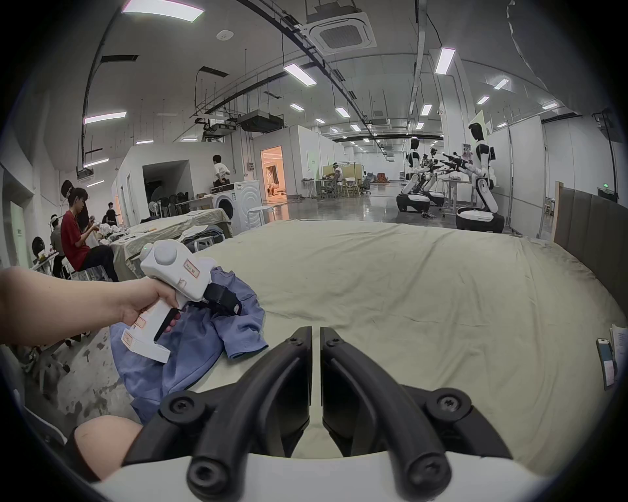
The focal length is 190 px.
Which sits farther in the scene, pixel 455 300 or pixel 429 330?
pixel 455 300

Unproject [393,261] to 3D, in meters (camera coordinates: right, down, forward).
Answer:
(0.243, 0.033, 0.537)

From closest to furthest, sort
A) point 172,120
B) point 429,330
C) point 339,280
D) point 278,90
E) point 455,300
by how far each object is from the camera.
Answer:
point 429,330 → point 455,300 → point 339,280 → point 172,120 → point 278,90

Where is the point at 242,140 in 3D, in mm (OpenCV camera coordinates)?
(-3037, -4724, 6707)

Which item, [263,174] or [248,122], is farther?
[263,174]

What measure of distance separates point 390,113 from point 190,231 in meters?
9.140

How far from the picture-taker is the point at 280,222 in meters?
1.242

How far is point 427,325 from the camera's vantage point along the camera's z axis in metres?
0.282

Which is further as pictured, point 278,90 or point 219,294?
point 278,90

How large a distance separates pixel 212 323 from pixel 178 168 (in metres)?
8.063

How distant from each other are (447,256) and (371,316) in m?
0.414

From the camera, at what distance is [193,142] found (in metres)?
5.389

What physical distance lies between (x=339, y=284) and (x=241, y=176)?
8.123 m

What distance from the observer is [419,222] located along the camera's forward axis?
281.8 cm

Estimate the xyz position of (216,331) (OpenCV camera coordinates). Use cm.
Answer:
(-17.4, 14.4, 28.4)

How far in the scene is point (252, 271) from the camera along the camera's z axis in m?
0.561

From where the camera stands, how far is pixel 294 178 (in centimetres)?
739.1

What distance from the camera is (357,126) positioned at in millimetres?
7178

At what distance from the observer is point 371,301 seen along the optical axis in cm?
37.5

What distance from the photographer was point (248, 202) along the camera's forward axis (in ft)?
8.848

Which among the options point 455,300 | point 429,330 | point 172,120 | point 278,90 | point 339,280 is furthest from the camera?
point 278,90

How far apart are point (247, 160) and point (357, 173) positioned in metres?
4.752

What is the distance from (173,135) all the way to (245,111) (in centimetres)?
324.9
